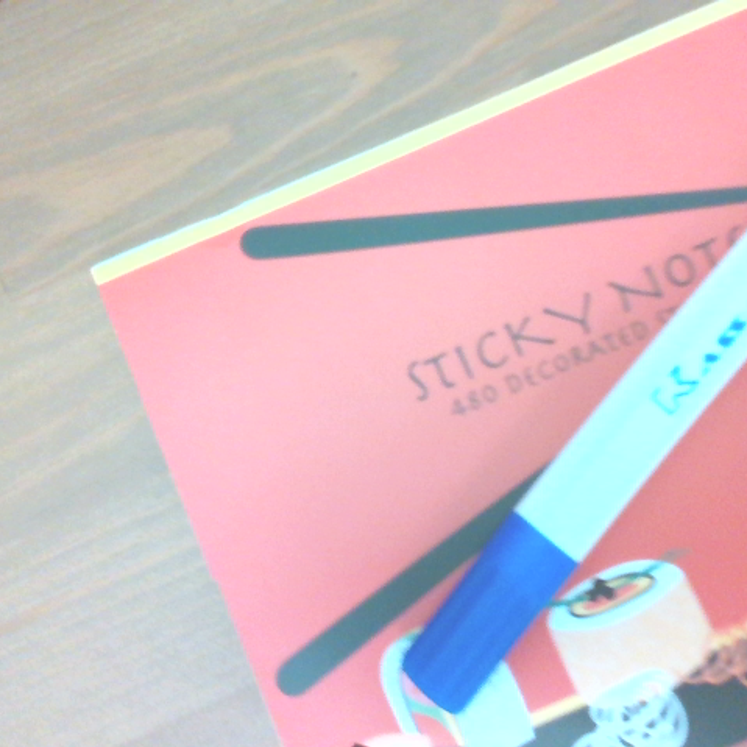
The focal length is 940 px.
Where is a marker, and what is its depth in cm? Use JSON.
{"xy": [679, 390], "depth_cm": 17.2}
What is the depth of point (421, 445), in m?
0.19
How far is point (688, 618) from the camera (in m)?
0.18
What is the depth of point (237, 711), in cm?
18.5
